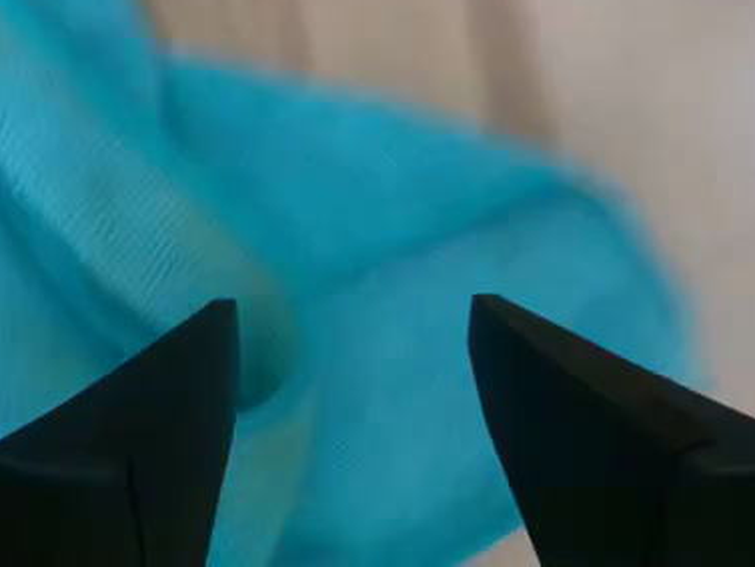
To grasp the blue towel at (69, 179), the jaws have to slide left.
